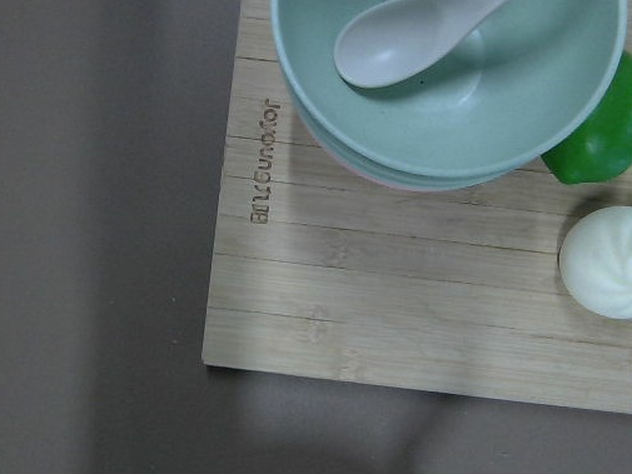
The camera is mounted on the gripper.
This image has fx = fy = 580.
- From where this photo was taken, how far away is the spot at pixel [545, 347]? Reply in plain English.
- From the lens, the spot at pixel [545, 347] is about 12.7in away.
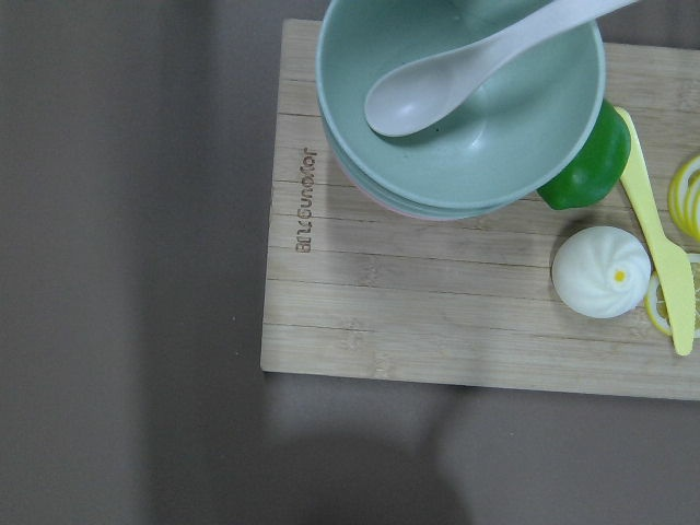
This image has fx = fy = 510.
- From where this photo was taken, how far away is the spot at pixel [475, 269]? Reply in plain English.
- From the lens, the spot at pixel [475, 269] is about 13.5in away.
